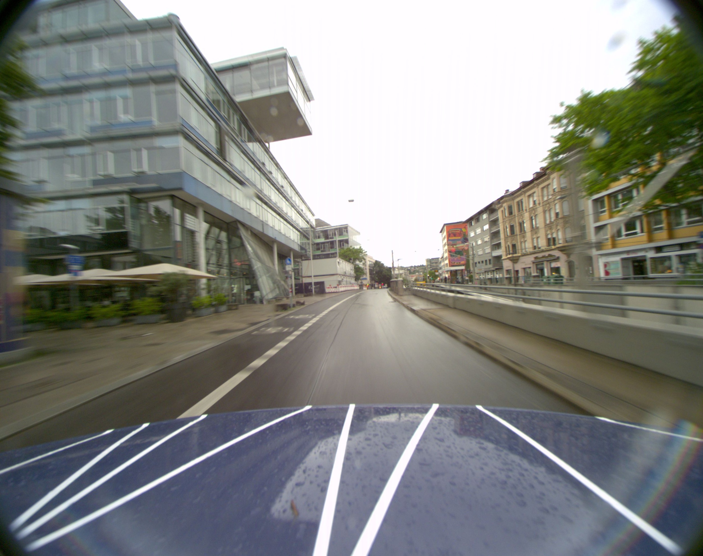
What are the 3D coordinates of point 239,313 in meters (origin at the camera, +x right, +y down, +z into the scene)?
(-6.78, 1.93, 14.69)

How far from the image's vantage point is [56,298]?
1721 cm

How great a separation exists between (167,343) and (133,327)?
5857mm

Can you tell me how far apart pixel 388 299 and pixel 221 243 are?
15.5 metres

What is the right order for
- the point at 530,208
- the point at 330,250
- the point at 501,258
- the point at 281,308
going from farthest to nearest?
1. the point at 330,250
2. the point at 501,258
3. the point at 530,208
4. the point at 281,308

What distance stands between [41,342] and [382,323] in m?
12.6

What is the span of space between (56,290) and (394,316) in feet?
76.8

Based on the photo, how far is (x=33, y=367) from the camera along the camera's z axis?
5.73 m

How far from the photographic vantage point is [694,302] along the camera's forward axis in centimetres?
913

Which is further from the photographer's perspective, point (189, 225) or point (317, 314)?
point (189, 225)

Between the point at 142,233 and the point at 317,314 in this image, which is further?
the point at 142,233

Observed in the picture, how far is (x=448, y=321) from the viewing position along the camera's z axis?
812 centimetres

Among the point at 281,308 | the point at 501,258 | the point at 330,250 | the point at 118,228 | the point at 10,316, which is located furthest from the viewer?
the point at 330,250

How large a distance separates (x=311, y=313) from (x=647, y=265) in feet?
126

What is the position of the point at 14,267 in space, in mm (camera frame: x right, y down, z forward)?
(-7860, -316, 5738)

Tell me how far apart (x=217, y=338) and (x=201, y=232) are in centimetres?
1309

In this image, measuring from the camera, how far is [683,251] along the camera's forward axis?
2214 cm

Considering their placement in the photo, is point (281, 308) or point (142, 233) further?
point (142, 233)

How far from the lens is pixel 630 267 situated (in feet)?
90.6

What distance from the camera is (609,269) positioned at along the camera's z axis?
29.1 meters

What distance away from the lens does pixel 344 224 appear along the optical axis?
71397 millimetres

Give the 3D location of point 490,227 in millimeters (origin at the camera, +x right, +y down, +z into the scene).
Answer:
(31060, -11991, 55815)

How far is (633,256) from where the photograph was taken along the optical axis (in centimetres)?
2647
